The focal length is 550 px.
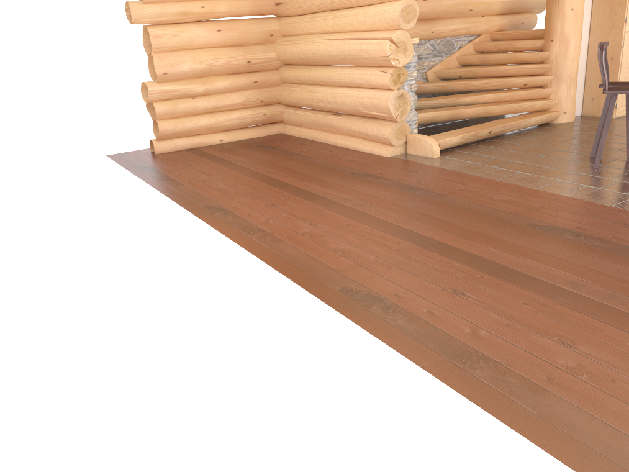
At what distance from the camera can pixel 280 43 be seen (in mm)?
9330

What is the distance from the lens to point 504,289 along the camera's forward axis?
363 cm

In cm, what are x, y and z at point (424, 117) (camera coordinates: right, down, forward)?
(158, -171, 790)

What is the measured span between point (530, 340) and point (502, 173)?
365cm

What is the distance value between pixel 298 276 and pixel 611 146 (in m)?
5.28

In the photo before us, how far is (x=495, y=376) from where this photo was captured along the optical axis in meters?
2.76

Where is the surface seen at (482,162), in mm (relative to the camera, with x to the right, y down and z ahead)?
(2102, -919, 6881)

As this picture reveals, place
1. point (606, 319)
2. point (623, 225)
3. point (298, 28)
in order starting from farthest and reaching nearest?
point (298, 28), point (623, 225), point (606, 319)

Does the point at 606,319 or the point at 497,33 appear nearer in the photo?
the point at 606,319

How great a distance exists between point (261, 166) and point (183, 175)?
1.06 m

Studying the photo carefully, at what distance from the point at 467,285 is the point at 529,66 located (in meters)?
6.42

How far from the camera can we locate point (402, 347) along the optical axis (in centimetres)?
307

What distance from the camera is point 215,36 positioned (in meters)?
8.96

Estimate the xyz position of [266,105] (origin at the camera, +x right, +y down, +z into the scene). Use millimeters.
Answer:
(-864, -2321, 9826)

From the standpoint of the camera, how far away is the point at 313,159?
7761 millimetres

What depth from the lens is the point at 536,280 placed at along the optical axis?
3722 millimetres

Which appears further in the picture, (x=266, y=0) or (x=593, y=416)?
(x=266, y=0)

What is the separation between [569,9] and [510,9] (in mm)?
1382

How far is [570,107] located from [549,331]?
6.95 m

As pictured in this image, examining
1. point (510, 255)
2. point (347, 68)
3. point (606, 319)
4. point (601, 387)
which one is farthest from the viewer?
point (347, 68)

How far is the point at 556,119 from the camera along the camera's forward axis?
895cm

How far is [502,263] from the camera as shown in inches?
158
